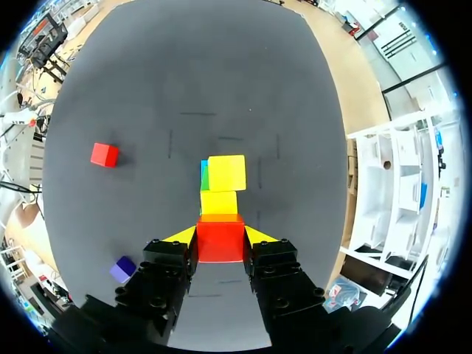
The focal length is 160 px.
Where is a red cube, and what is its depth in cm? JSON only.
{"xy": [104, 154], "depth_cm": 16.3}
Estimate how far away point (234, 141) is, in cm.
22.0
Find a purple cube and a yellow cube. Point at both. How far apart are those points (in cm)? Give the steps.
Purple cube: pixel (123, 268), depth ≈ 16.0 cm
Yellow cube: pixel (226, 169), depth ≈ 12.9 cm
Offset across the image ≈ 21.1 cm
Depth offset = 16.0 - 12.9 = 3.1 cm
Total distance = √(offset across the image² + depth offset²) = √(21.1² + 3.1²) = 21.3 cm
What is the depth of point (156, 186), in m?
0.201
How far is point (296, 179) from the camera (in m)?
0.231
